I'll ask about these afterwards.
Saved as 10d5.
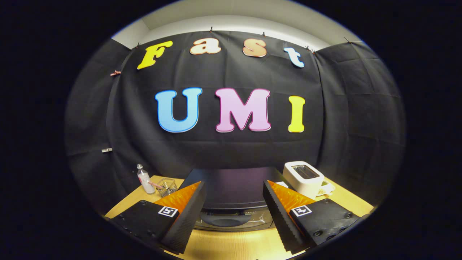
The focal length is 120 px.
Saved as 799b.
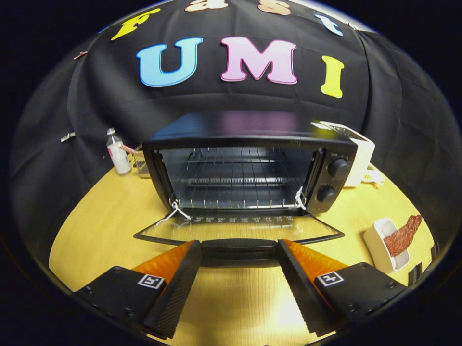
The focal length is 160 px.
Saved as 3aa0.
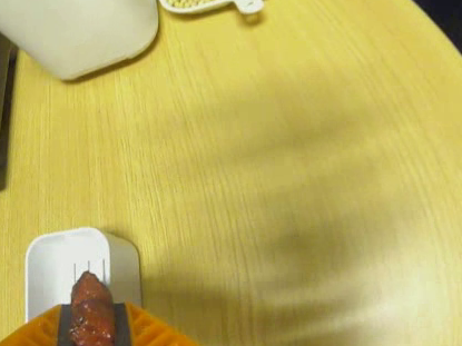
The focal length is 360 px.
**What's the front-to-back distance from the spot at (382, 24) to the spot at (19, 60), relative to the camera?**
The spot at (19, 60) sits 10.9 cm further back.

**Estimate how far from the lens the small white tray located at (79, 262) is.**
Around 24.5 cm.

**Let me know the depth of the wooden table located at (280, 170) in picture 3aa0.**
24.8 cm from the camera.

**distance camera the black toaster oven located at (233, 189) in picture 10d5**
28.3 cm from the camera.

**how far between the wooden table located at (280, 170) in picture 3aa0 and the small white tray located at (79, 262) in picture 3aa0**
roughly 16.1 cm

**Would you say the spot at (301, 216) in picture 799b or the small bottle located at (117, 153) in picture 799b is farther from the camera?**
Looks like the small bottle located at (117, 153) in picture 799b.

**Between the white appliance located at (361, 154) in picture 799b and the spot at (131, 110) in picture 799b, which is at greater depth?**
The spot at (131, 110) in picture 799b, I'd say.

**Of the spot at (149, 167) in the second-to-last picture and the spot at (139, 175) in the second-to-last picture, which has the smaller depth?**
The spot at (149, 167) in the second-to-last picture sits closer.

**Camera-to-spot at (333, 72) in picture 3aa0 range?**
Maybe 25.8 cm.

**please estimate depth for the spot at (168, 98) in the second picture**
Maybe 63.7 cm.

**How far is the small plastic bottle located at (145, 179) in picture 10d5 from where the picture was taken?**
39.3 cm or so.

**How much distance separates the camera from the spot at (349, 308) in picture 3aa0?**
Roughly 20.8 cm from the viewpoint.

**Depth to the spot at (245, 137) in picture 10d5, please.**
About 76.9 cm from the camera.

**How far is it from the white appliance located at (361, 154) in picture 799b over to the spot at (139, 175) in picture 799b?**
My estimate is 65.1 cm.

